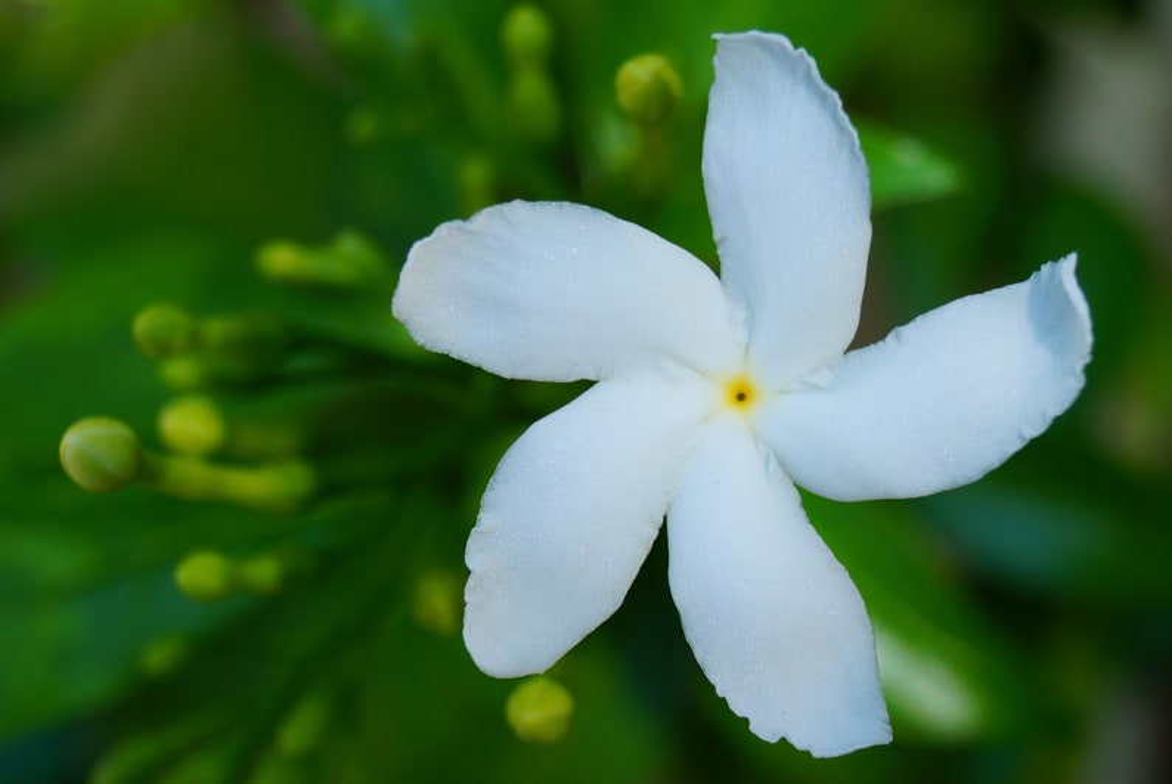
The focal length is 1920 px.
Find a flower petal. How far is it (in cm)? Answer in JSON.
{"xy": [784, 204], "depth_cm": 10.3}
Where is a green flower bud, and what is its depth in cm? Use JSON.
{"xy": [325, 263], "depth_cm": 12.7}
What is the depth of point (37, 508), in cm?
14.2
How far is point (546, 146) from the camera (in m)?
0.134
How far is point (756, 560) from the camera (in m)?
0.103
